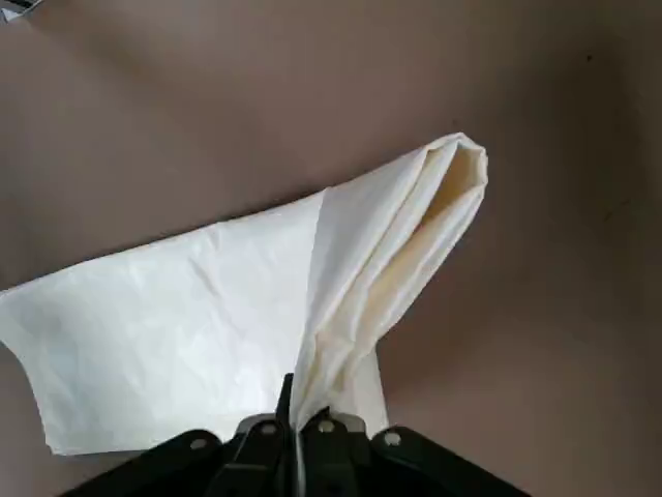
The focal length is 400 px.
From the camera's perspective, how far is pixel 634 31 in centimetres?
28.9

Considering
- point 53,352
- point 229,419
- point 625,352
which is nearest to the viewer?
point 625,352

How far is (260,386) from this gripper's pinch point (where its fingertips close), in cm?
29.5

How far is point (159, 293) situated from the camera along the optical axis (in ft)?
1.44

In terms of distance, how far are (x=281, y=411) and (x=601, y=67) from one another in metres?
0.34

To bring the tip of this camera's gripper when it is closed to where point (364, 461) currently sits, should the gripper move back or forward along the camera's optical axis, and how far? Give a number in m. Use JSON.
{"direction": "back", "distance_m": 0.057}

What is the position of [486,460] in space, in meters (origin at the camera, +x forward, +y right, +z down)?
(0.380, 0.147, 0.201)

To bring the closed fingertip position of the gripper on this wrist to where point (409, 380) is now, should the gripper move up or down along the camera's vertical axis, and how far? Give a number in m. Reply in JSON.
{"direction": "down", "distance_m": 0.071}

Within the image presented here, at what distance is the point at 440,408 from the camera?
15.06 inches

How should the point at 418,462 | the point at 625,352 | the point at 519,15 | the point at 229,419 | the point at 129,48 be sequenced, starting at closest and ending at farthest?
1. the point at 418,462
2. the point at 519,15
3. the point at 625,352
4. the point at 129,48
5. the point at 229,419

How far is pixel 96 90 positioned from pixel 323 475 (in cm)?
47.0

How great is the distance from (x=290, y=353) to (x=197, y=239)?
0.499ft

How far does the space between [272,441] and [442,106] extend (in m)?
0.30

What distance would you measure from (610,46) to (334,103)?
21.4cm

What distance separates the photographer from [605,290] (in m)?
0.33

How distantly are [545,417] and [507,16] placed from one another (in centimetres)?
34.0

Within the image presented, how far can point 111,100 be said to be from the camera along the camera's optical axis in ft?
1.37

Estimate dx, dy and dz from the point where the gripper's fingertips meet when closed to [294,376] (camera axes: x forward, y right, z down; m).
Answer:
(-0.015, -0.005, -0.010)

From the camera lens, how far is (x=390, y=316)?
143 millimetres

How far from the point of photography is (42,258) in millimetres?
484

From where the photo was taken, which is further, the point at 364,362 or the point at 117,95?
the point at 117,95

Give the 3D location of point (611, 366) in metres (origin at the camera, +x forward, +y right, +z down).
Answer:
(0.334, 0.235, 0.097)

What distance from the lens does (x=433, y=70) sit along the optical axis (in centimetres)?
32.9

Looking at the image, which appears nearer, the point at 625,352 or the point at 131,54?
the point at 625,352

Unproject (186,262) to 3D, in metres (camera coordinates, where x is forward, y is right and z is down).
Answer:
(0.423, -0.154, 0.013)

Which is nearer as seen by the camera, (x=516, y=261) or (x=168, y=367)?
(x=516, y=261)

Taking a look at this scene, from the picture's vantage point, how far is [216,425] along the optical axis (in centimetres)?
45.4
